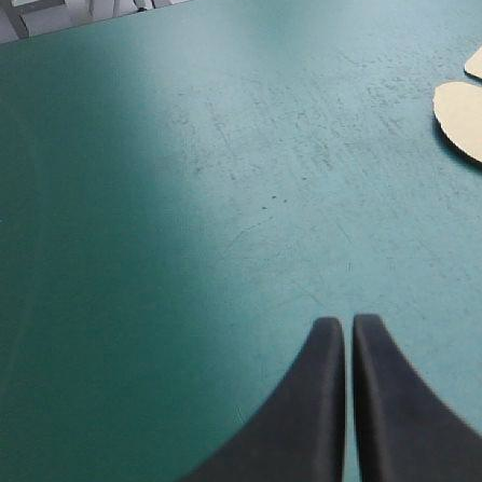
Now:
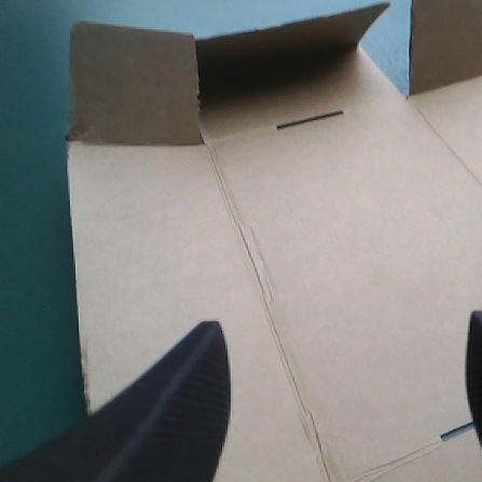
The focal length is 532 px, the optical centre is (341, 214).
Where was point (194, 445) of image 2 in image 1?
on the gripper
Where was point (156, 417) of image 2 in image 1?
on the gripper
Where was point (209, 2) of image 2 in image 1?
[259, 26]
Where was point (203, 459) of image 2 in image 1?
on the gripper
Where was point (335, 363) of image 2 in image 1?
hidden
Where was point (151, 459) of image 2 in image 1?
on the gripper
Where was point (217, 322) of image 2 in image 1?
on the gripper
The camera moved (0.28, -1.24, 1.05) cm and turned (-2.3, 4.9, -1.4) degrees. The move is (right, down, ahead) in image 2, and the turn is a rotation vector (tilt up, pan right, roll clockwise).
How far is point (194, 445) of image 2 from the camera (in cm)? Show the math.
Same point in image 1: it moves with the camera, so can't triangulate
Estimated depth ≈ 9.6 cm
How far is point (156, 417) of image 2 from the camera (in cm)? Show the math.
Same point in image 1: it moves with the camera, so can't triangulate
Estimated depth ≈ 7.9 cm
